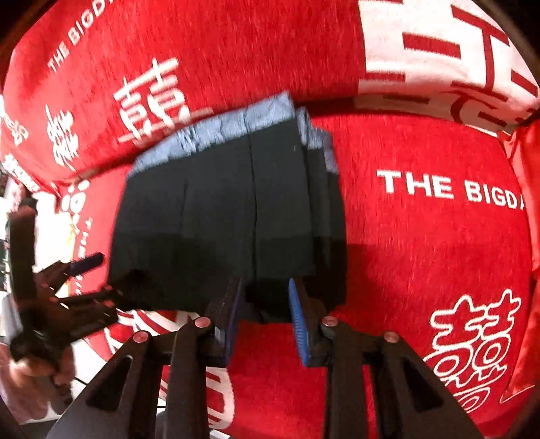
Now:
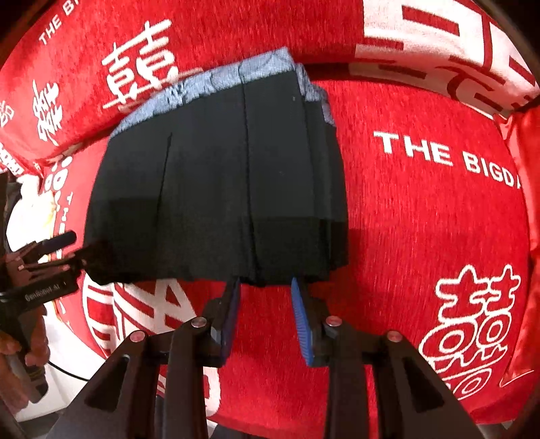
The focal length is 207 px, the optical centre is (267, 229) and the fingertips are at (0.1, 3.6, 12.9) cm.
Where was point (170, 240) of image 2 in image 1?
[189, 271]
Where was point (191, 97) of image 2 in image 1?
[203, 145]
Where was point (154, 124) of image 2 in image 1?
[170, 167]
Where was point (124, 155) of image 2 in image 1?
[143, 194]
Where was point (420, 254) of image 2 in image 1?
[416, 289]
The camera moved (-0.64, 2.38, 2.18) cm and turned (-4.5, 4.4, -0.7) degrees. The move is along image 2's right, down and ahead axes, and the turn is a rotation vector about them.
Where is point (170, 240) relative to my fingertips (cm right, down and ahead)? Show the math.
Match in image 1: (189, 271)
Lens distortion: too large to triangulate
Estimated depth ≈ 13.9 cm
Right of the camera ≈ -7.0 cm
Down from the camera ≈ 0.8 cm
From the fingertips = (right, down, depth) - fingertips = (-7.0, 0.8, 13.9) - (0.1, 3.6, 12.9) = (-7.1, -2.8, 1.0) cm
Would closing now pinch that exact spot? no
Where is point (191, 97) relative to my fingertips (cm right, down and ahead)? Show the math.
Match in image 1: (203, 145)
Lens distortion: too large to triangulate
Estimated depth ≈ 15.9 cm
Right of the camera ≈ -7.3 cm
Down from the camera ≈ -12.7 cm
From the fingertips = (right, down, depth) - fingertips = (-7.3, -12.7, 15.9) - (0.1, 3.6, 12.9) = (-7.4, -16.3, 3.0) cm
Would closing now pinch that exact spot? no
